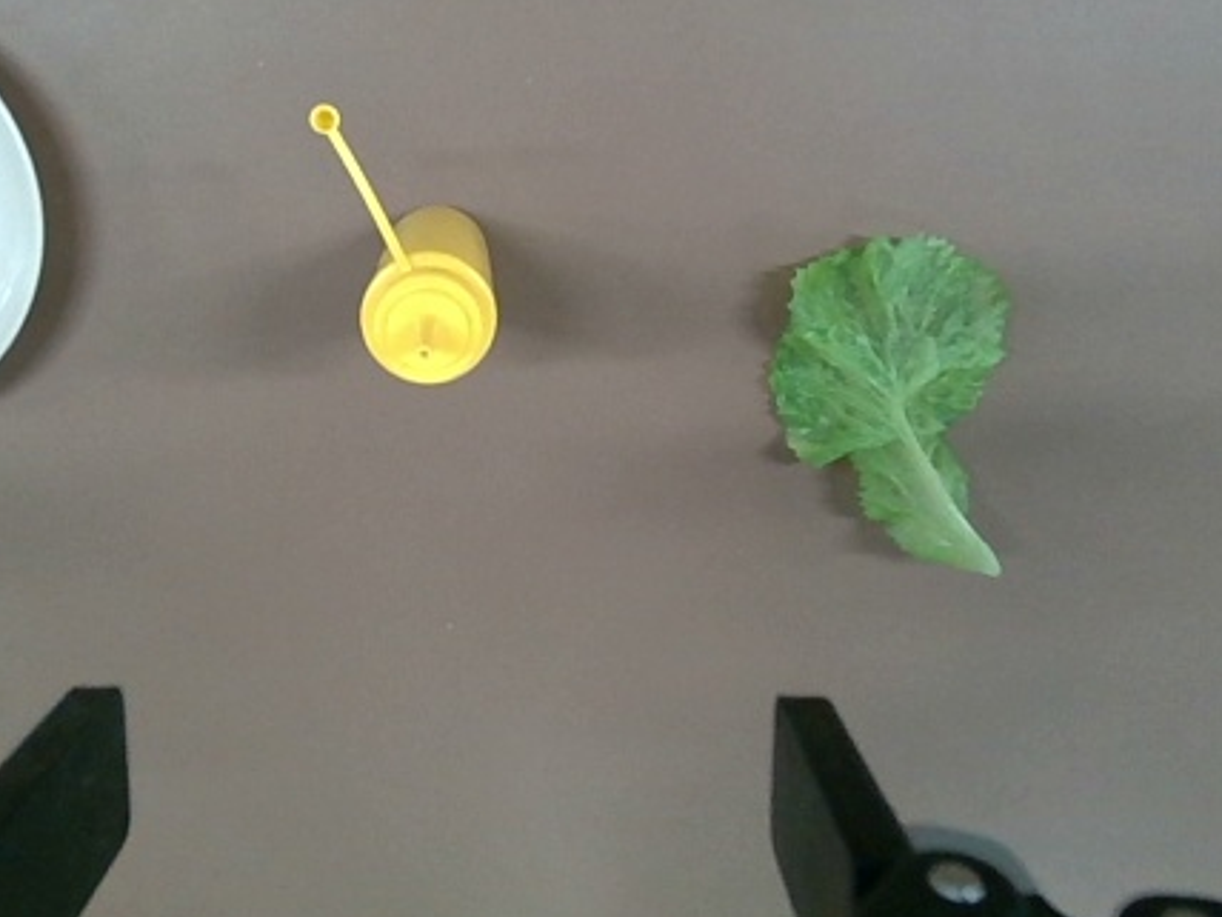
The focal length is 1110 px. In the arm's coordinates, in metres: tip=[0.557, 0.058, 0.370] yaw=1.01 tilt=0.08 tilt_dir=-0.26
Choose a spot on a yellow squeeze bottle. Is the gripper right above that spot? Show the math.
Yellow squeeze bottle: at (426, 312)
Where the gripper would land: (480, 367)
Gap right in the image: about -0.016 m
Gap up in the image: about 0.020 m
Image right, in the arm's axes = (cos(yaw), sin(yaw)) = (cos(1.01), sin(1.01)) = (0.532, 0.847)
Image up, in the arm's axes = (-sin(yaw), cos(yaw)) = (-0.847, 0.532)
Move = gap right * image right + gap up * image up = -0.016 * (0.532, 0.847) + 0.020 * (-0.847, 0.532) = (-0.025, -0.003) m
Target = tip + move = (0.557, 0.058) + (-0.025, -0.003) = (0.532, 0.055) m
Distance to move = sqrt((-0.025)^2 + (-0.003)^2) = 0.025 m
Lined up (within 0.02 m)? 0.025 >= 0.02, so no
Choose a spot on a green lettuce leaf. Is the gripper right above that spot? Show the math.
Green lettuce leaf: at (897, 329)
Where the gripper would land: (480, 367)
Gap right in the image: about 0.195 m
Gap up in the image: about -0.017 m, ignoring height (the point only appears above the landing spot because of the viewpoint)
Image right, in the arm's axes = (cos(yaw), sin(yaw)) = (cos(1.01), sin(1.01)) = (0.532, 0.847)
Image up, in the arm's axes = (-sin(yaw), cos(yaw)) = (-0.847, 0.532)
Move = gap right * image right + gap up * image up = 0.195 * (0.532, 0.847) + (-0.017) * (-0.847, 0.532) = (0.118, 0.156) m
Target = tip + move = (0.557, 0.058) + (0.118, 0.156) = (0.675, 0.214) m
Distance to move = sqrt(0.118^2 + 0.156^2) = 0.196 m
Lined up (within 0.02 m)? 0.196 >= 0.02, so no
